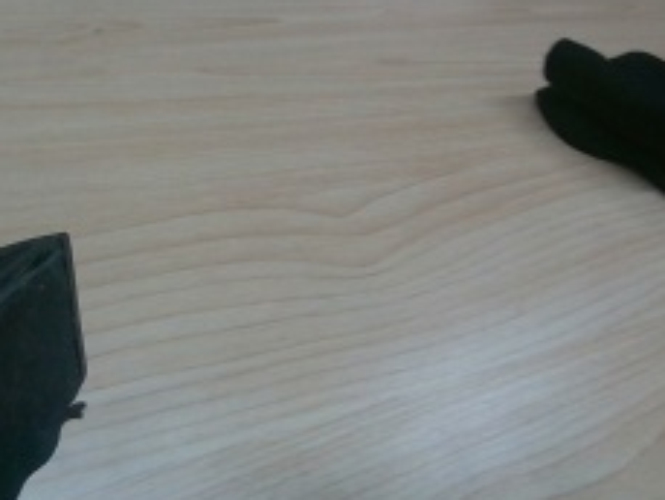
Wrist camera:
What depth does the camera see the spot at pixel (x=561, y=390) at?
6.9 in
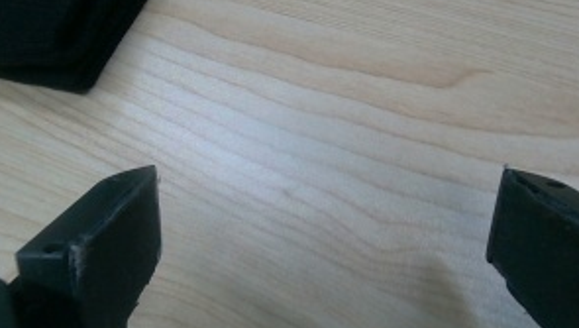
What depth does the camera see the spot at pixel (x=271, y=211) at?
5.2 in
